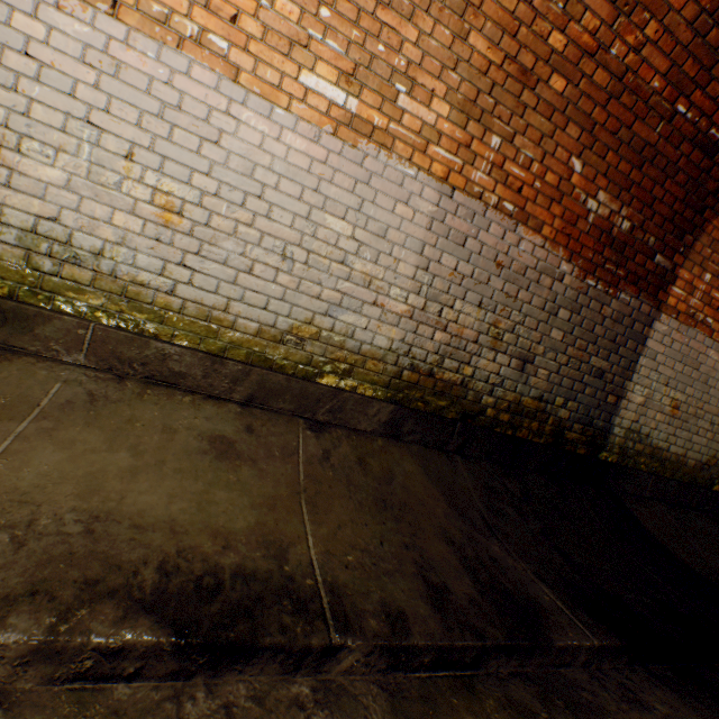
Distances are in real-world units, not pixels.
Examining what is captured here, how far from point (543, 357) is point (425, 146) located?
78.0 inches

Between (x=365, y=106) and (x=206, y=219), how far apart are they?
1271 millimetres

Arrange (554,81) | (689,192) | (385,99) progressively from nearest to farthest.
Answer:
(385,99), (554,81), (689,192)

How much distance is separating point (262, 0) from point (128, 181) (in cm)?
129

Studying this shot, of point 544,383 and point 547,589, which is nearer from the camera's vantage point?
point 547,589

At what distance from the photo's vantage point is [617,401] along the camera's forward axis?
140 inches

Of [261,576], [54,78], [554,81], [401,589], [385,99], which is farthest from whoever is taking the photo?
[554,81]

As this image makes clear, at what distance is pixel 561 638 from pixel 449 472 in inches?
44.4

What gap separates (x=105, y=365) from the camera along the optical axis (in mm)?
2012

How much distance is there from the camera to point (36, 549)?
1104mm

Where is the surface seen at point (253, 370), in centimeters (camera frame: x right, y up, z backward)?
(-67, -7, -228)

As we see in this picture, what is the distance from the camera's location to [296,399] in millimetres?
2391

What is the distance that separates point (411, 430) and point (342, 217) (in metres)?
1.61

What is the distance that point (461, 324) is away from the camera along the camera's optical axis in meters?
2.84

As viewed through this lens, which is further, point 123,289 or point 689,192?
point 689,192

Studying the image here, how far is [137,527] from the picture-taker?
1322 mm

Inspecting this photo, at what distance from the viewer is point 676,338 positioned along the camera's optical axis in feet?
12.1

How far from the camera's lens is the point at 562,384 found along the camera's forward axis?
3.28 meters

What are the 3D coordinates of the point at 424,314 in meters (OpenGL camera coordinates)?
(0.49, 0.35, -2.73)

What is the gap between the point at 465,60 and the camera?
2.45 meters

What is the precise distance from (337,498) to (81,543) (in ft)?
3.63

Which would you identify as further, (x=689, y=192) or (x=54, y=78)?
(x=689, y=192)

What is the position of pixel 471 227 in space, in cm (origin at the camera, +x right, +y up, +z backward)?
(85, 101, -274)
